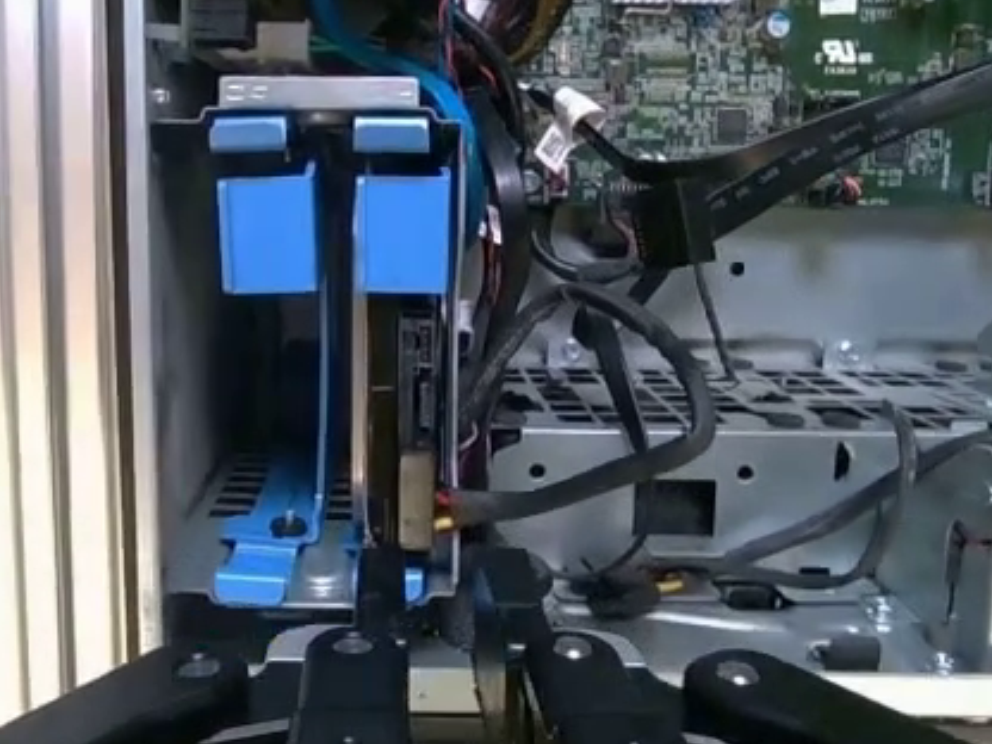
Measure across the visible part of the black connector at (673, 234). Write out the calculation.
True size ≈ 1.4 cm
Edges: (666, 183), (679, 268)
Size in pixels = √((679 - 666)² + (268 - 183)²) = 86 px
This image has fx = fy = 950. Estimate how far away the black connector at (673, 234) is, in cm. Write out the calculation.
Distance = focal length · true size / size in pixels = 950 · 1.4 / 86 = 15.5 cm
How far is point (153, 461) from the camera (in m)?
0.21
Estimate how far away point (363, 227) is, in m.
0.21
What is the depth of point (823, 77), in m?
0.34
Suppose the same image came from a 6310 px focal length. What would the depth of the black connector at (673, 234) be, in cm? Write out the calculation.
Distance = focal length · true size / size in pixels = 6310 · 1.4 / 86 = 102.7 cm
